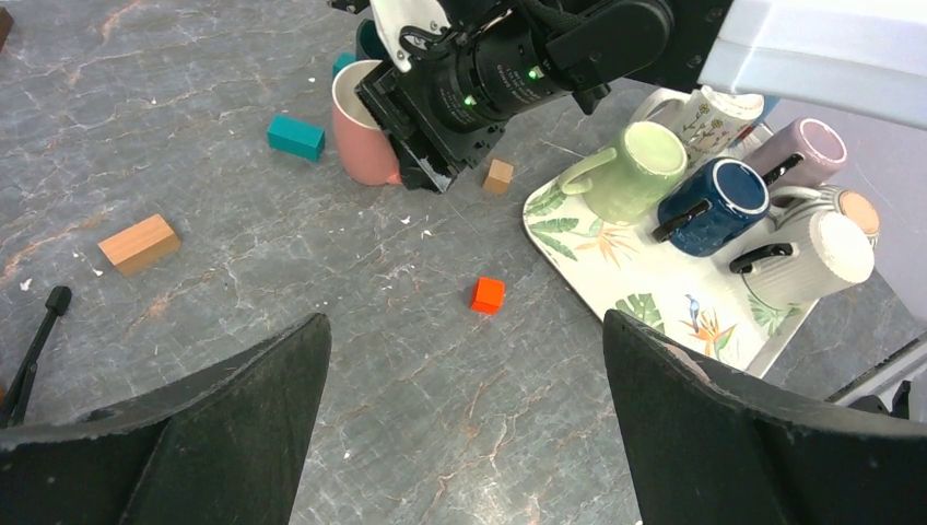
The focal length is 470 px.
Question: Suppose the blue mug near x=716, y=205 and the pink mug near x=365, y=152 swapped spots. In the image, which side of the blue mug near x=716, y=205 would the pink mug near x=365, y=152 then be on: right or left?
Answer: right

Question: If the pink mug near x=365, y=152 and the blue mug near x=716, y=205 were packed into a tray keeping their left-to-right order from the photo, which end would the pink mug near x=365, y=152 go in, left or right?
Answer: left

